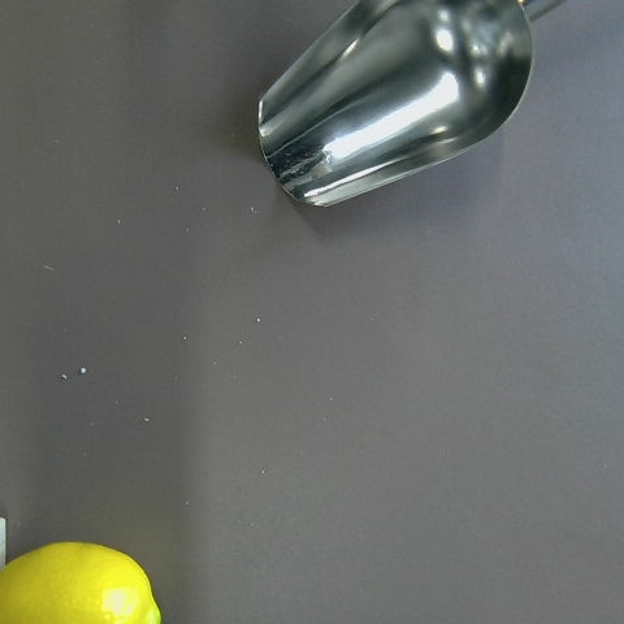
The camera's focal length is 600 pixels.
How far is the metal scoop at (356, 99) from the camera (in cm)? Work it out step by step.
Real span ≈ 15.0 cm
Opposite edges: (259, 139), (529, 28)
Span in pixels = √((529 - 259)² + (139 - 28)²) = 292 px
Distance from the camera = focal length · real span / span in pixels = 600 · 15.0 / 292 = 30.8 cm
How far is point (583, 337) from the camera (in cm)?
35.0
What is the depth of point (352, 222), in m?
0.34
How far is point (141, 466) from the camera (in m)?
0.34
